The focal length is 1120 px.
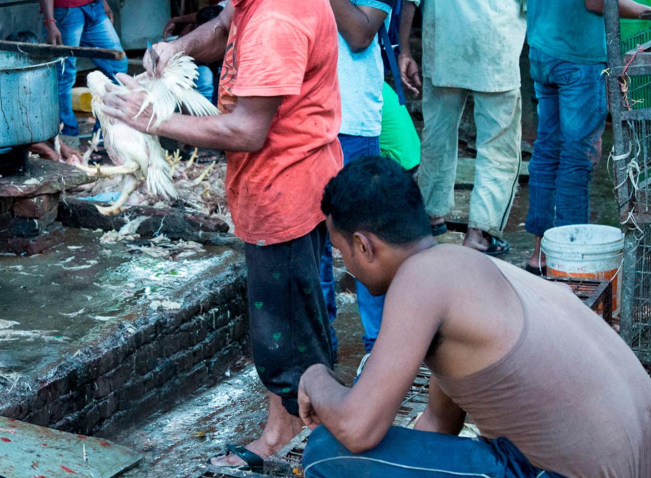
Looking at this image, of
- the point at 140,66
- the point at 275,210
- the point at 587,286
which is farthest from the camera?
the point at 140,66

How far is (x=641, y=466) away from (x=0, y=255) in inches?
178

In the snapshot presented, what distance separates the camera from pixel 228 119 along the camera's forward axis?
3518 mm

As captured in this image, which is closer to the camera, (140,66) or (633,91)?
(633,91)

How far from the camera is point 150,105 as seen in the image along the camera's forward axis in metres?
3.77

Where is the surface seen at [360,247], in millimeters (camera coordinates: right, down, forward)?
(88, 20, 2840)

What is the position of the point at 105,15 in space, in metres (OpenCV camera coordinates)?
(-1.80, -1.83, 9.12)

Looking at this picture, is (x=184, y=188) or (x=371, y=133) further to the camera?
(x=184, y=188)

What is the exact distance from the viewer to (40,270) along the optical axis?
617 centimetres

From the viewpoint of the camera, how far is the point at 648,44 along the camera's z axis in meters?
5.22

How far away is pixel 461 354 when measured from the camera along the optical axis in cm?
270

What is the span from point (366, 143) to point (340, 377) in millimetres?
1407

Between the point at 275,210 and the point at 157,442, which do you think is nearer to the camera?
the point at 275,210

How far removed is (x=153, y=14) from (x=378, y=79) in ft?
22.1

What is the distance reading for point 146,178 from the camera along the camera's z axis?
4271mm

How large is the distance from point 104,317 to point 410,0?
280 cm

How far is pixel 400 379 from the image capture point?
2.67 metres

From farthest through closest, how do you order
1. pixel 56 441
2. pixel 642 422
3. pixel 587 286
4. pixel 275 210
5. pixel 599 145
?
pixel 599 145 > pixel 587 286 > pixel 56 441 > pixel 275 210 > pixel 642 422

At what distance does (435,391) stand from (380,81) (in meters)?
1.88

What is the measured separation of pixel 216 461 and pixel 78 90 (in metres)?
5.51

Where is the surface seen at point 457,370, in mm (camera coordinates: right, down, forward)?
(317, 316, 2724)

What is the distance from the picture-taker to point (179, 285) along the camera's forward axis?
5943 millimetres

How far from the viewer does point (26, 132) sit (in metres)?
6.26
